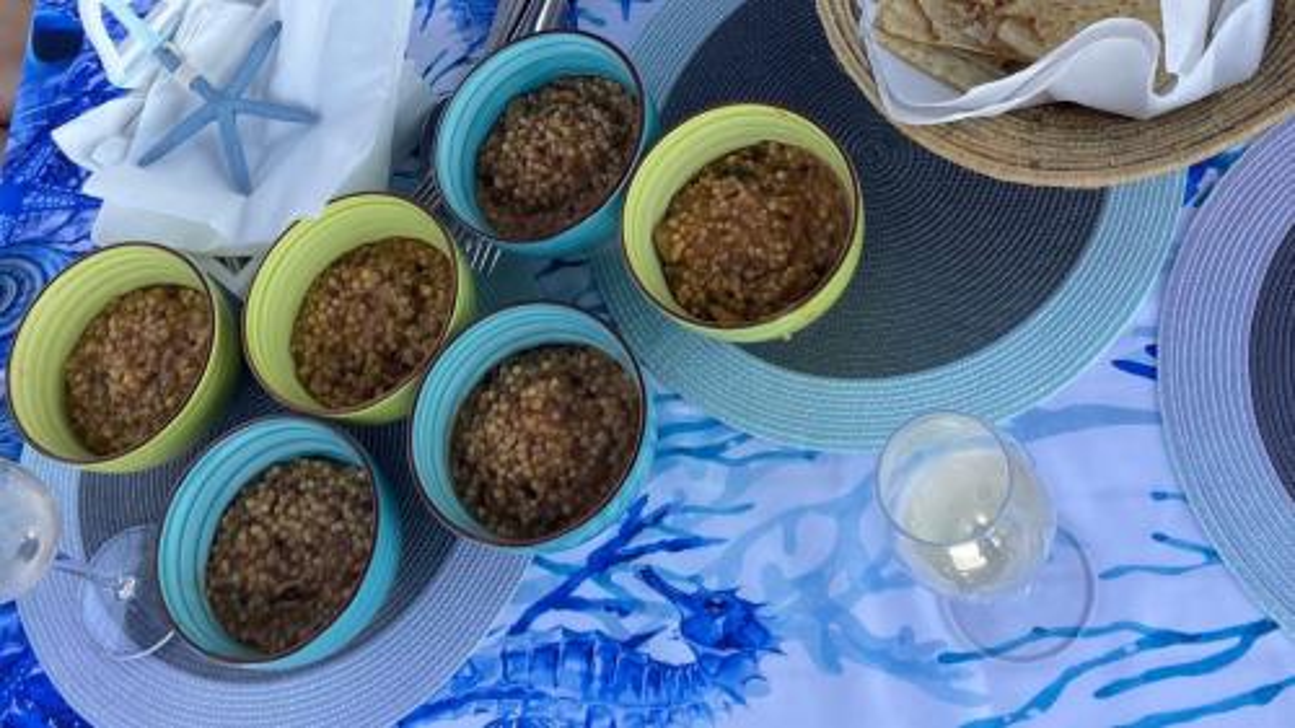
Q: how far away is the light blue bowl at (205, 519) from the gray round placemat at (296, 698)
A: 12 cm
Q: What's the straight distance from the food in bowl at (752, 234) over to the wine glass at (982, 534)?
A: 24 cm
Q: Which lies at the greater depth: the wine glass at (982, 534) or the blue starfish decoration?
A: the blue starfish decoration
Q: Tell me the distance from the viewpoint to the light blue bowl at (205, 519).
A: 124 cm
Q: distance camera the gray round placemat at (296, 698)
A: 123 cm
